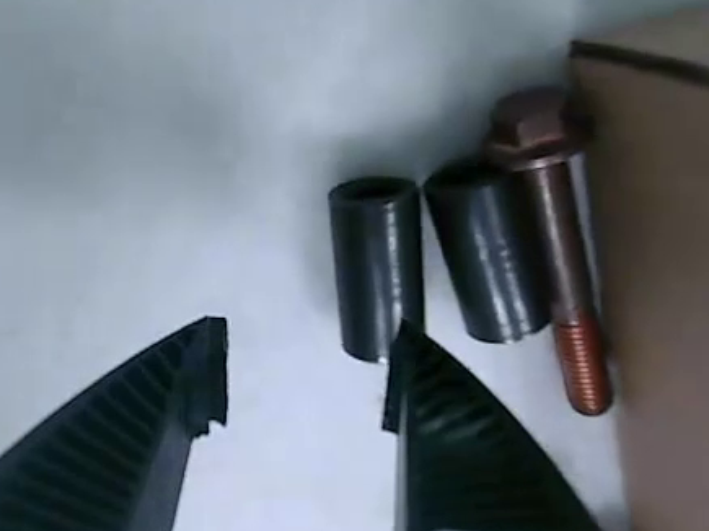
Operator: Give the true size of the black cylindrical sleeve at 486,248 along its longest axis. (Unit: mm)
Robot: About 38 millimetres.
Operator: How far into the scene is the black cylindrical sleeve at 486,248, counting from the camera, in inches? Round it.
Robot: I'd say 6 inches.
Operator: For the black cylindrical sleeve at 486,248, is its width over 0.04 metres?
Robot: nope
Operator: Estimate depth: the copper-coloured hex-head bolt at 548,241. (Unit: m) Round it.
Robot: Roughly 0.14 metres from the viewpoint.
